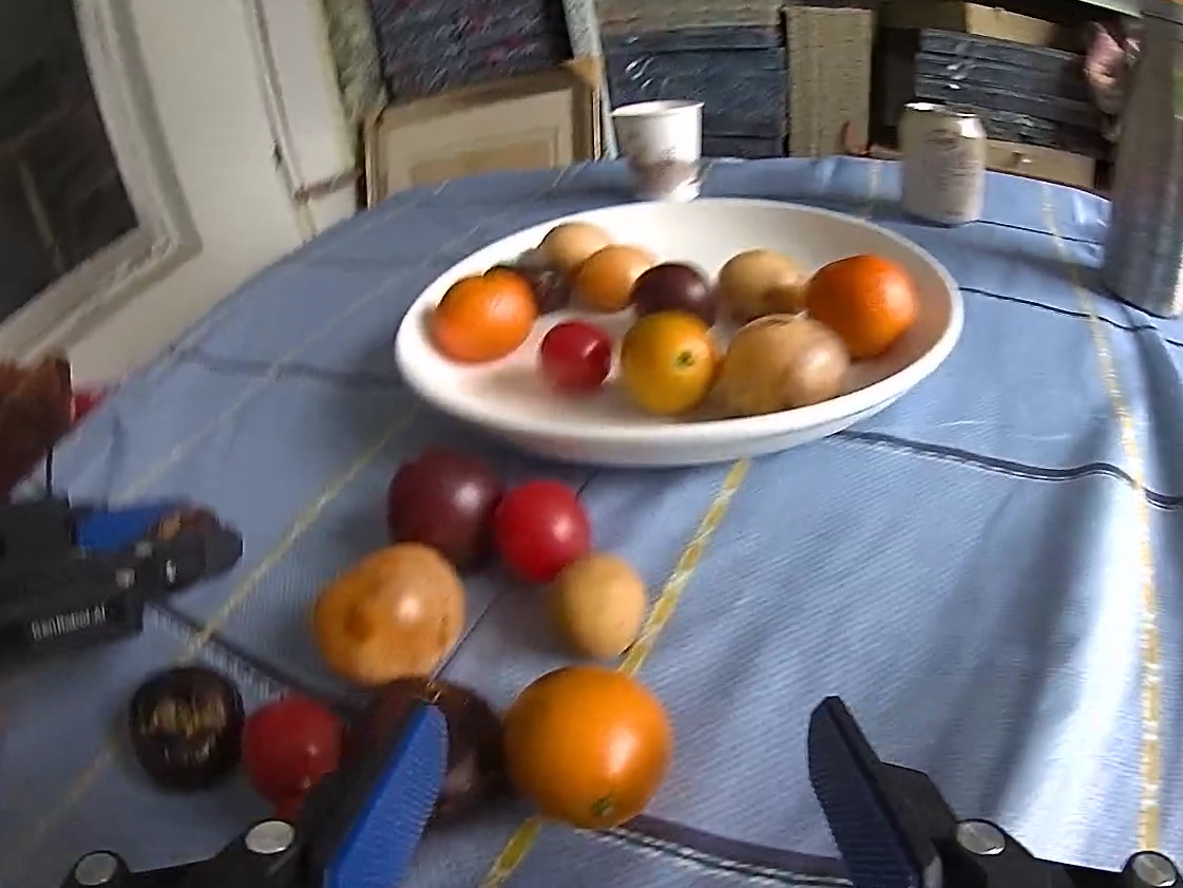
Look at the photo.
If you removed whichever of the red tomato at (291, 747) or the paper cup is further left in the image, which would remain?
The paper cup
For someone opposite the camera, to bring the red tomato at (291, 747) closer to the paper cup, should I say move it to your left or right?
Left
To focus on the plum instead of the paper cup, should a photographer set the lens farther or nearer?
Nearer
